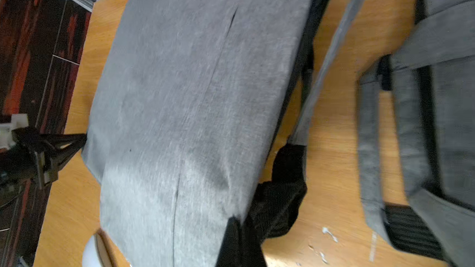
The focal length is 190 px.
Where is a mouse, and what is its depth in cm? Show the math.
Position in the image: (97, 261)
Opposite edges: (82, 259), (113, 258)
Apparent span = √((113 - 82)² + (259 - 258)²) = 31 px
Physical span ≈ 5.7 cm
Depth = focal length · physical span / apparent span = 190 · 5.7 / 31 = 34.9 cm
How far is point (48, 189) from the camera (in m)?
0.567
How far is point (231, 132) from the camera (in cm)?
10.0
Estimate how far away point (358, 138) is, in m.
0.192
